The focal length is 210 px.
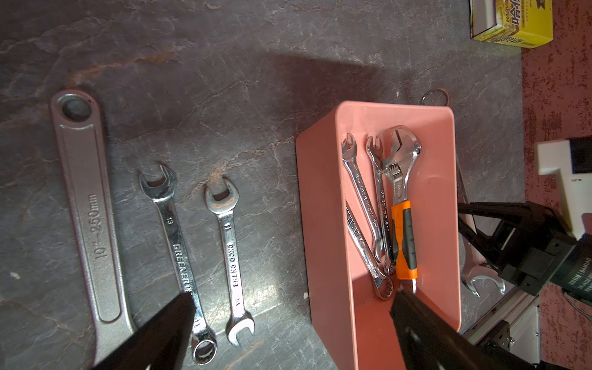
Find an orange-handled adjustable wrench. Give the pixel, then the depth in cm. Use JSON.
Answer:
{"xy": [404, 237], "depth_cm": 26.7}

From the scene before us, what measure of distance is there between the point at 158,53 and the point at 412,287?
36.7cm

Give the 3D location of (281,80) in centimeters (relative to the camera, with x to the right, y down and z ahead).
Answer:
(-1.3, -10.2, 22.2)

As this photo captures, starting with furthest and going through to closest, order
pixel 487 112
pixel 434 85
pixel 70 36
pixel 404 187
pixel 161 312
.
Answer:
1. pixel 487 112
2. pixel 434 85
3. pixel 404 187
4. pixel 70 36
5. pixel 161 312

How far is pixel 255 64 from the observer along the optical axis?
0.21 meters

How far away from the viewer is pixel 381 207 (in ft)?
0.93

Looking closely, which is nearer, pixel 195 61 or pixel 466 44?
pixel 195 61

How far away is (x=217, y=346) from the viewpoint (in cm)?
19.7

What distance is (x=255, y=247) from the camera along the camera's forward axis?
0.21 metres

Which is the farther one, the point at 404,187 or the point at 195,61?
the point at 404,187

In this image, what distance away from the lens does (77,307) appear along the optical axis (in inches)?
6.01

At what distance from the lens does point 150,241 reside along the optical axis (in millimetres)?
172

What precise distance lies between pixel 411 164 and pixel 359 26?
7.11 inches

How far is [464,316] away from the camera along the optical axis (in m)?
0.41

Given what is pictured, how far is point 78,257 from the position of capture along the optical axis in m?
0.15

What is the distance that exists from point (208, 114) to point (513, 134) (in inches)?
26.16

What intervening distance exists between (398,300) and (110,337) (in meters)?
0.20

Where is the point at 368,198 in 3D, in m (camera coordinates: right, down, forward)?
(0.099, 0.018, 0.274)
